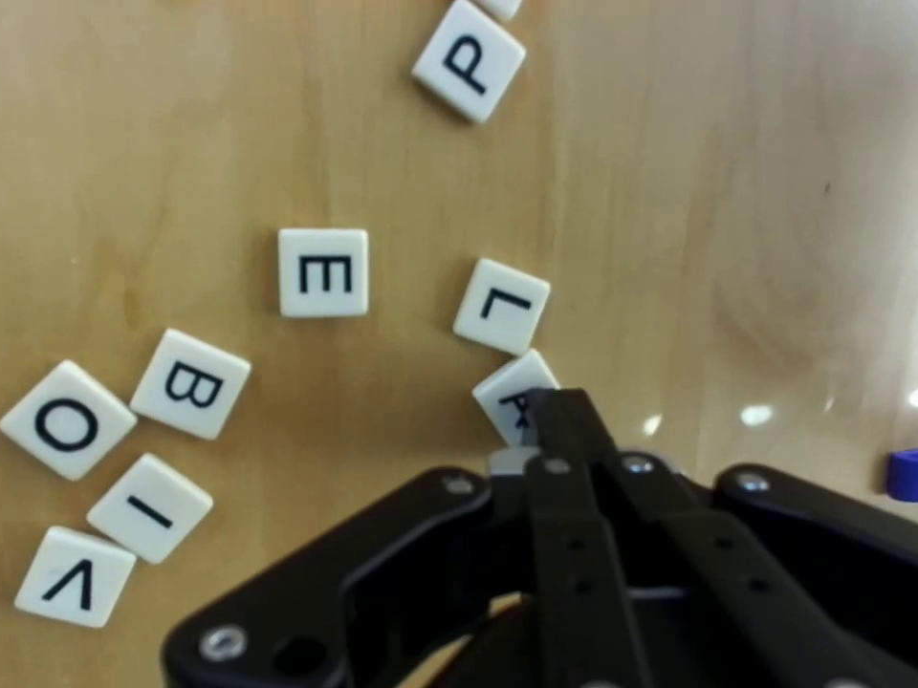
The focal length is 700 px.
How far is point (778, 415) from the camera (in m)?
0.201
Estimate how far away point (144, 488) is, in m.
0.147
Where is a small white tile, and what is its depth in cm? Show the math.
Position in the image: (71, 421)
Opposite edges: (33, 388), (102, 457)
Size in pixels = sqrt((102 - 33)^2 + (457 - 388)^2) = 98 px
Physical size: about 1.9 cm
Distance = focal length * physical size / size in pixels = 700 * 1.9 / 98 = 13.6 cm
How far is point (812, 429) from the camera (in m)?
0.207
